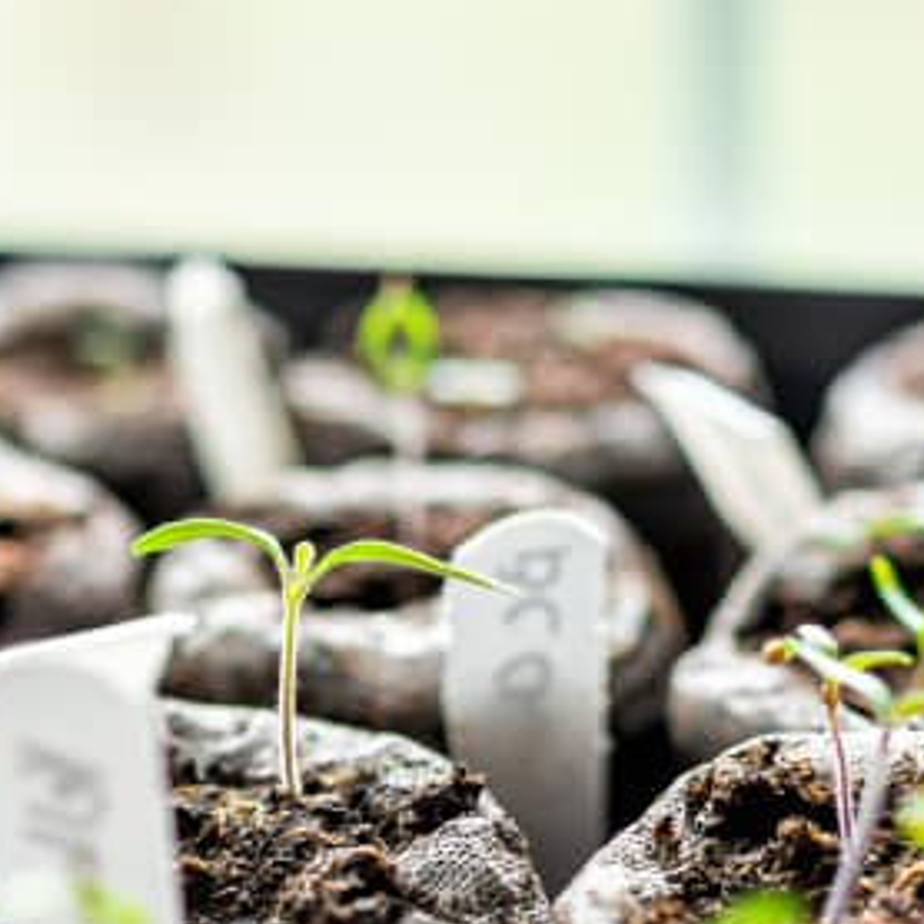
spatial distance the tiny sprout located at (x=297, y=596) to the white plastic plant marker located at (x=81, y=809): 3.5 centimetres
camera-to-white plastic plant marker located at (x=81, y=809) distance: 22.4 centimetres
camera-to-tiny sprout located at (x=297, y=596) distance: 25.4 centimetres
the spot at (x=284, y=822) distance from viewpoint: 25.3 centimetres
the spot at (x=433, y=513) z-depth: 30.9 centimetres
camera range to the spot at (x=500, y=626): 26.9 centimetres
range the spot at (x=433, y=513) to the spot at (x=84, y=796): 9.2 centimetres
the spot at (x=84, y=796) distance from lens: 22.3 centimetres
